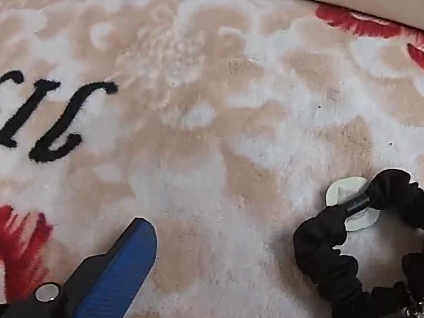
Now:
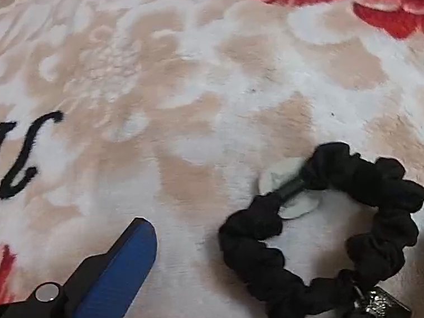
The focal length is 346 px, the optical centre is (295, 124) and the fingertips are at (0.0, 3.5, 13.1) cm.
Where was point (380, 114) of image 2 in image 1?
out of view
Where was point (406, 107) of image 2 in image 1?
out of view
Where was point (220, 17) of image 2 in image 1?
[285, 28]
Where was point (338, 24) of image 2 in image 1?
[394, 60]
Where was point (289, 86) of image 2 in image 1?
[351, 110]
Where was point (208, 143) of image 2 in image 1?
[273, 148]
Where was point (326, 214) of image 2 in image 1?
[379, 230]
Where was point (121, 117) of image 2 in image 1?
[183, 105]
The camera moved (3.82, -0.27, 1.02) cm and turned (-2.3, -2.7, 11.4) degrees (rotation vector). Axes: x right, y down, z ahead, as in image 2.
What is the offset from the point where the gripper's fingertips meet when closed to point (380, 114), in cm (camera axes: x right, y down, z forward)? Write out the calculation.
In image 1: out of view, so can't triangulate
Estimated depth ≈ 15.4 cm
Right of the camera = (x − centre x) × depth ÷ focal length = (380 − 295) × 15.4 ÷ 346 = 3.8 cm
Down from the camera = (y − centre y) × depth ÷ focal length = (114 − 124) × 15.4 ÷ 346 = -0.4 cm
Offset = (right, down, depth) − fingertips = (3.8, -0.4, 15.4) − (0.0, 3.5, 13.1) = (3.8, -3.9, 2.3) cm
Between the fingers? no
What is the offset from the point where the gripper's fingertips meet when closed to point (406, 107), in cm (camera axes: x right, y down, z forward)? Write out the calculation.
In image 1: out of view, so can't triangulate
Estimated depth ≈ 15.6 cm
Right of the camera ≈ 5.2 cm
Down from the camera ≈ -0.8 cm
Offset = (right, down, depth) − fingertips = (5.2, -0.8, 15.6) − (0.0, 3.5, 13.1) = (5.2, -4.3, 2.5) cm
Between the fingers? no
